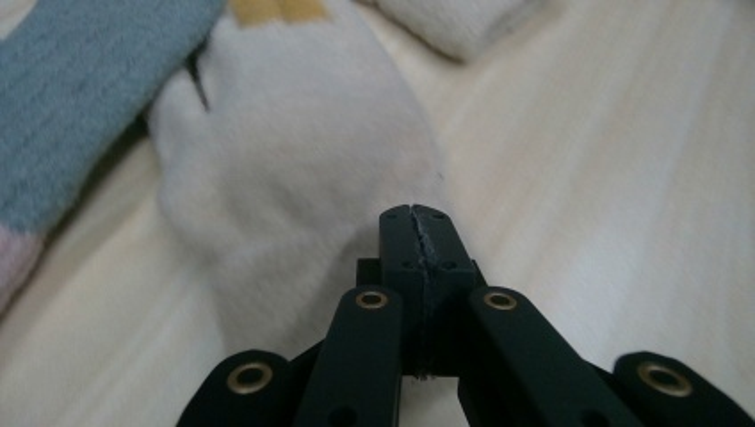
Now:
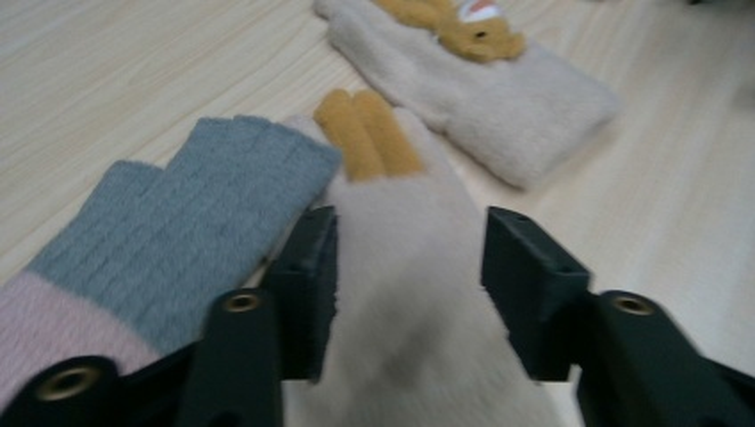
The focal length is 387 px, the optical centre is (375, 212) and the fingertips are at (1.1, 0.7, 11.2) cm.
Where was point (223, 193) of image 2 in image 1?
[80, 49]
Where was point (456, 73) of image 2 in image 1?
out of view
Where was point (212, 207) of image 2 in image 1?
[67, 65]
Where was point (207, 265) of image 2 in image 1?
[63, 124]
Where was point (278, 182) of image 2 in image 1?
[150, 30]
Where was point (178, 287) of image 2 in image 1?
[27, 150]
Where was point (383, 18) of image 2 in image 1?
out of view
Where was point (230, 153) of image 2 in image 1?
[88, 10]
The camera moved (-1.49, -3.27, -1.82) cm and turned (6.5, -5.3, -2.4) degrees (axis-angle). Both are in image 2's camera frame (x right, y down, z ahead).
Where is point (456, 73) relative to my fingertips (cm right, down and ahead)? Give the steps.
Same point in image 1: out of view, so can't triangulate
Estimated depth ≈ 20.2 cm
Right of the camera = (x - centre x) * depth / focal length = (456 - 375) * 20.2 / 387 = 4.2 cm
Down from the camera = (y - centre y) * depth / focal length = (73 - 212) * 20.2 / 387 = -7.3 cm
From the fingertips = (right, down, depth) - fingertips = (4.2, -7.3, 20.2) - (1.1, 0.7, 11.2) = (3.1, -8.0, 9.0) cm
Would the fingertips close on that exact spot? no
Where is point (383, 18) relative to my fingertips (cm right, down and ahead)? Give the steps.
Same point in image 1: out of view, so can't triangulate
Estimated depth ≈ 23.5 cm
Right of the camera = (x - centre x) * depth / focal length = (383 - 375) * 23.5 / 387 = 0.5 cm
Down from the camera = (y - centre y) * depth / focal length = (18 - 212) * 23.5 / 387 = -11.8 cm
From the fingertips = (right, down, depth) - fingertips = (0.5, -11.8, 23.5) - (1.1, 0.7, 11.2) = (-0.6, -12.5, 12.3) cm
Would the fingertips close on that exact spot? no
